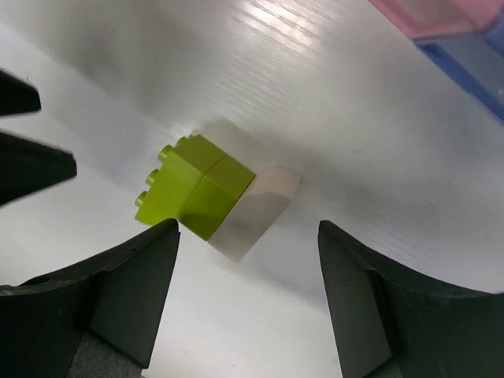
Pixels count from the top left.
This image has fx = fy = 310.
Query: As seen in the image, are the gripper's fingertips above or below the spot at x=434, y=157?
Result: Below.
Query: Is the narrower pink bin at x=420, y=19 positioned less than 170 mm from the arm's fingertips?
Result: Yes.
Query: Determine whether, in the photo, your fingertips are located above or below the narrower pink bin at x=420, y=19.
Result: Below.
